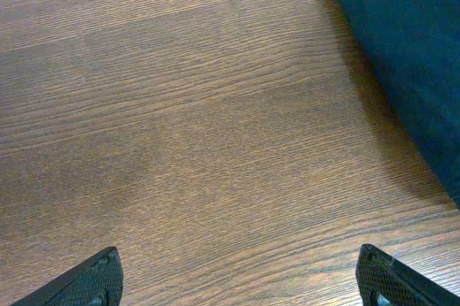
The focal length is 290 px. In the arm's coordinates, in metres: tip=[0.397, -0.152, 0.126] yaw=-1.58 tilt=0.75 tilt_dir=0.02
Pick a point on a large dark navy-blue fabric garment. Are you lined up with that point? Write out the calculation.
Large dark navy-blue fabric garment: pixel (442, 45)
Going straight down, the gripper lands at: (243, 253)
Offset right in the picture ≈ 0.136 m
Offset up in the picture ≈ 0.138 m
Picture right, in the arm's axes = (cos(yaw), sin(yaw)) = (cos(-1.58), sin(-1.58)) = (-0.009, -1.000)
Picture up, in the arm's axes = (-sin(yaw), cos(yaw)) = (1.000, -0.009)
Move = offset right × picture right + offset up × picture up = 0.136 × (-0.009, -1.000) + 0.138 × (1.000, -0.009) = (0.137, -0.137) m
Goal = tip + move = (0.397, -0.152) + (0.137, -0.137) = (0.534, -0.289) m
Length of the move = √(0.137² + (-0.137)²) = 0.194 m
Lined up (within 0.02 m)? 0.194 ≥ 0.02, so no
